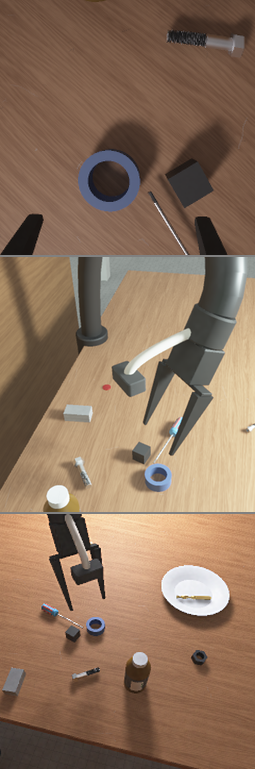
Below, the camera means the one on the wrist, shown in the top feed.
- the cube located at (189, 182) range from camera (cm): 19.1
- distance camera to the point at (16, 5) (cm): 23.0
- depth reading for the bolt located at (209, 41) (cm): 20.3
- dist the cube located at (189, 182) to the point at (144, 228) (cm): 6.1
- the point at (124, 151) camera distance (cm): 22.0
